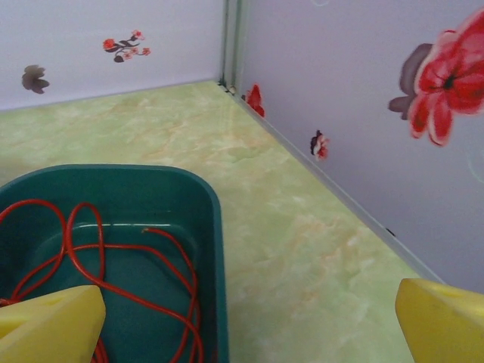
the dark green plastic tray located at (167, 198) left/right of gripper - Left
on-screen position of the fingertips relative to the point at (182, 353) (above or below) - Above
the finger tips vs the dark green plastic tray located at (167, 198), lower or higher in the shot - Lower
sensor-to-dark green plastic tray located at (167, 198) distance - 25 cm
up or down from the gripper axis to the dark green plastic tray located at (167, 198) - Down
